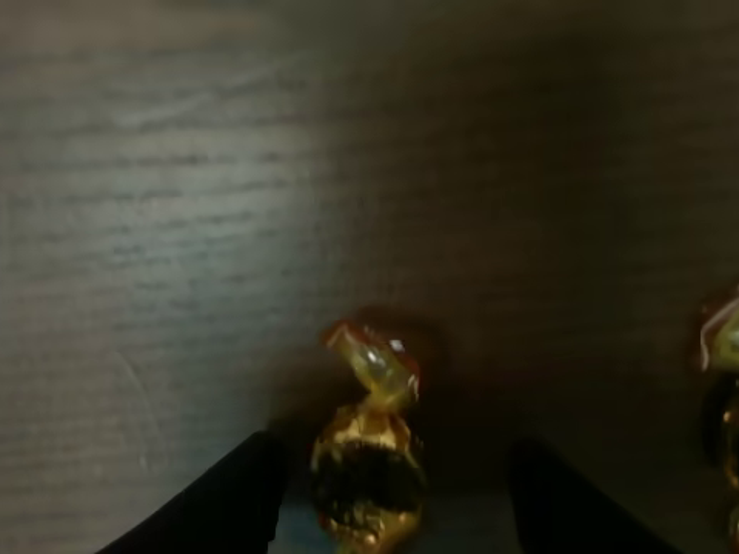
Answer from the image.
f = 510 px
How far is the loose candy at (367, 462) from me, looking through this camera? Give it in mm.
Roughly 84 millimetres.
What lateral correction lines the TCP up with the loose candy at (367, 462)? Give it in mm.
6 millimetres to the left.
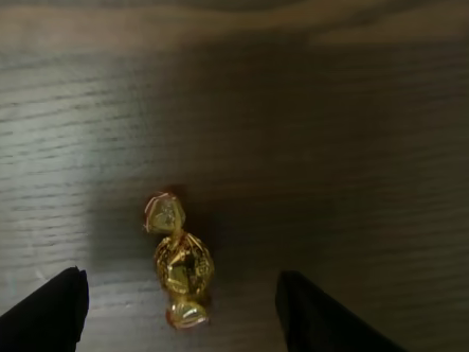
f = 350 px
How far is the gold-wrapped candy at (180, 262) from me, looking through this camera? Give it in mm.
Roughly 123 millimetres.
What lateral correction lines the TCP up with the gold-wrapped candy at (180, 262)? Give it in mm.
3 millimetres to the left.
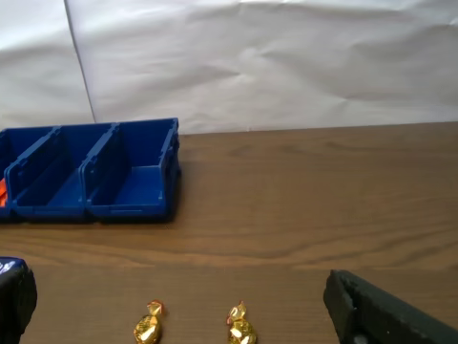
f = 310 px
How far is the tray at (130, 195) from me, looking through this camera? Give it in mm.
Roughly 446 millimetres.
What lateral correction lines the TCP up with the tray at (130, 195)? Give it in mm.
82 millimetres to the left.
